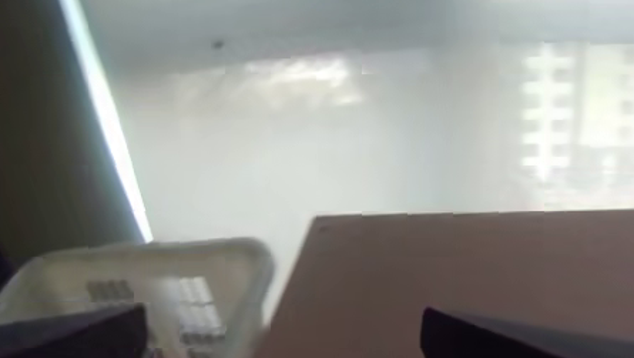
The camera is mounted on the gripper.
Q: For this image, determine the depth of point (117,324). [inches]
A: about 3.5 in
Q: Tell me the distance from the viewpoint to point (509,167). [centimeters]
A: about 64.6 cm
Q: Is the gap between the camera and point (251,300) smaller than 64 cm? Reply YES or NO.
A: YES
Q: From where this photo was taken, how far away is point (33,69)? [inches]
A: about 30.4 in
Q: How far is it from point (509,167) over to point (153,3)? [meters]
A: about 0.557 m
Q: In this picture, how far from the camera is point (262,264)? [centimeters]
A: about 49.0 cm
